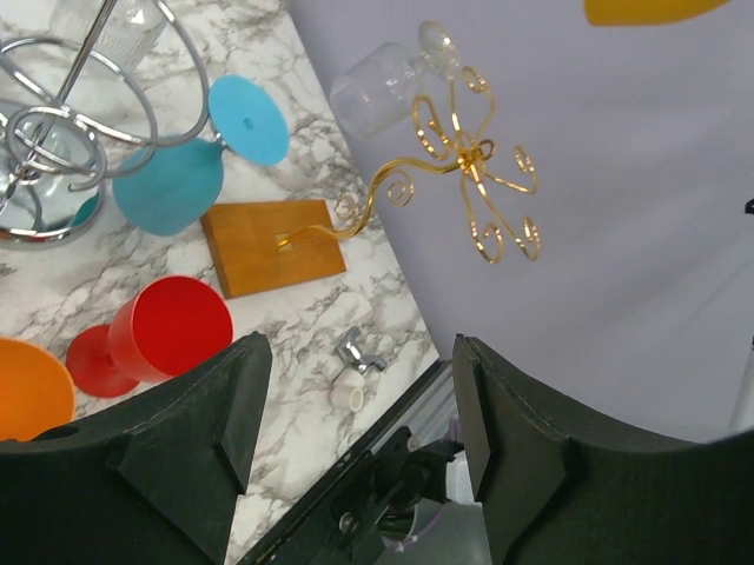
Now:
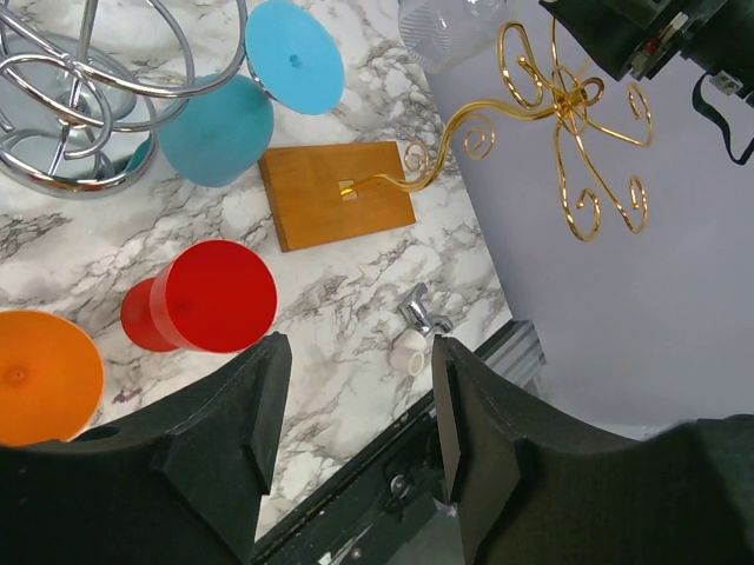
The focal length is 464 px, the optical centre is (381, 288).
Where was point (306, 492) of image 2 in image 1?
[257, 536]
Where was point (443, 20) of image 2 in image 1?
[367, 96]
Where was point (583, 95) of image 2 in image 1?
[480, 153]
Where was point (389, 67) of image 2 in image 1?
[314, 136]
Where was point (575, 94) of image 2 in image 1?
[474, 152]
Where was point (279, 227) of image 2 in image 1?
[222, 276]
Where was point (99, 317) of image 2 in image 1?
hidden
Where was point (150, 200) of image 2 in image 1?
[96, 252]
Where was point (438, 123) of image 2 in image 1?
[360, 184]
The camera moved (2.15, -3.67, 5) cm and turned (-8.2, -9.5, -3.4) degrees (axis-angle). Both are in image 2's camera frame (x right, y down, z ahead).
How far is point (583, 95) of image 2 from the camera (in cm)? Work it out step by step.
Match in image 1: (480, 153)
Lens distortion: small
With the camera's turn undone = (480, 153) rotated by (8.2, 9.5, 3.4) degrees = (583, 77)
Shift in y = 77 - 95 = -18 px
Pixels from centre = 77 - 288 = -211 px
Depth = (focal length * move down - pixels from centre * move ahead) / shift = (464 * (-3.67) - (-211) * 5) / (-18) = (-1702.88 - (-1055)) / (-18) = -647.88 / (-18) = 36.0 cm
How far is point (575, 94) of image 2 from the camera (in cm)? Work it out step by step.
Match in image 1: (474, 152)
Lens distortion: small
With the camera's turn undone = (474, 152) rotated by (8.2, 9.5, 3.4) degrees = (577, 76)
Shift in y = 76 - 94 = -18 px
Pixels from centre = 76 - 288 = -212 px
Depth = (focal length * move down - pixels from centre * move ahead) / shift = (464 * (-3.67) - (-212) * 5) / (-18) = (-1702.88 - (-1060)) / (-18) = -642.88 / (-18) = 35.7 cm
